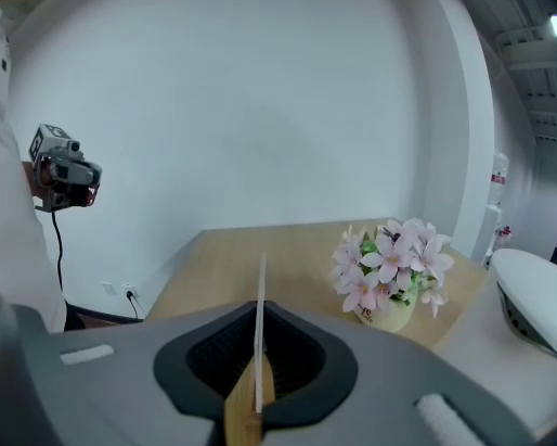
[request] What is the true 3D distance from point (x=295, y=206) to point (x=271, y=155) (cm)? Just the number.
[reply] 23.4
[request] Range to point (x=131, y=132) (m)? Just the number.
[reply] 0.484
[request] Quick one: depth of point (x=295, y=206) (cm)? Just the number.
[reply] 70.4
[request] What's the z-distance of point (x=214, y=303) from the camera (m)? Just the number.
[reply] 0.335
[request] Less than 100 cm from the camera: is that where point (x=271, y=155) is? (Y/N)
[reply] Y
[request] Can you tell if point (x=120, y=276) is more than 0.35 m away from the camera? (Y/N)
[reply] Y
